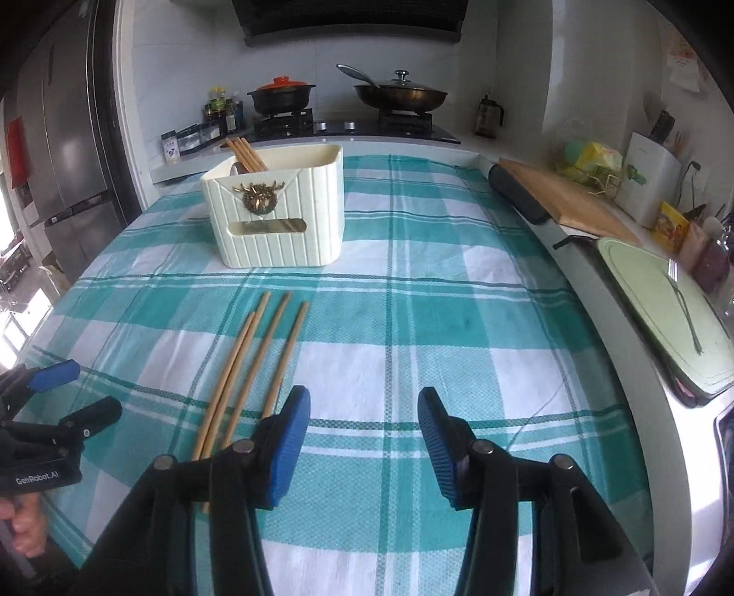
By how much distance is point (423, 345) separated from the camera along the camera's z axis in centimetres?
25.5

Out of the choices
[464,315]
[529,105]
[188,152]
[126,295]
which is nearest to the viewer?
[464,315]

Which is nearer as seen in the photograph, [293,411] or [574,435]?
[293,411]

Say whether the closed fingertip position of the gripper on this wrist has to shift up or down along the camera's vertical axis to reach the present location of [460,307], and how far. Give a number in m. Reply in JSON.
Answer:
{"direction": "up", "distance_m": 0.047}

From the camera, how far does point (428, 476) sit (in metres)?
0.17

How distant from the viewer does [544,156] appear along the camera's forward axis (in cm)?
63.7

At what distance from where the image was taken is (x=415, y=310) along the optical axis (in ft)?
0.94

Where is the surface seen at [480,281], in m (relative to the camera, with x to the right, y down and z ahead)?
(0.142, -0.043, 0.319)

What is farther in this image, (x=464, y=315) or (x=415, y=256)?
(x=415, y=256)

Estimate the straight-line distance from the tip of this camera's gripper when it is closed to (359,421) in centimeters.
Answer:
8.6

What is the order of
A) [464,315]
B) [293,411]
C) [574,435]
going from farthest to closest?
1. [464,315]
2. [574,435]
3. [293,411]

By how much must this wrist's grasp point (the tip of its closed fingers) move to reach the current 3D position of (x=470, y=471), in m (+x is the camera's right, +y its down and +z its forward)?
(0.031, 0.009, -0.059)

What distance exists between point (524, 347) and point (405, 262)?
6.83 inches

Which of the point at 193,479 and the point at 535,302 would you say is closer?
the point at 193,479

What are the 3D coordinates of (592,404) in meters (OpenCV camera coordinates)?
(0.224, 0.085, 0.197)

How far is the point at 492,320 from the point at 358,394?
0.532 ft

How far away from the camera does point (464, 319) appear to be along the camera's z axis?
0.906 ft

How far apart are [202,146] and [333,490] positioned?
111.4 centimetres

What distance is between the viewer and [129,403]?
194 mm

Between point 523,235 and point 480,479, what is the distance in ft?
1.50

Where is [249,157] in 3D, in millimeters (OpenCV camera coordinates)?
(-157, -223, 325)

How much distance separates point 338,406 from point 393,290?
14.7cm

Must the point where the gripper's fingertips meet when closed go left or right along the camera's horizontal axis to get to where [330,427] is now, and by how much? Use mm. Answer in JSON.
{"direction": "left", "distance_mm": 25}

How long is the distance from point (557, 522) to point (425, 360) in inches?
7.88

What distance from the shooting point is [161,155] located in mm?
670

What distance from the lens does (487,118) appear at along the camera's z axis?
2.838ft

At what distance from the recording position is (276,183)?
0.26 meters
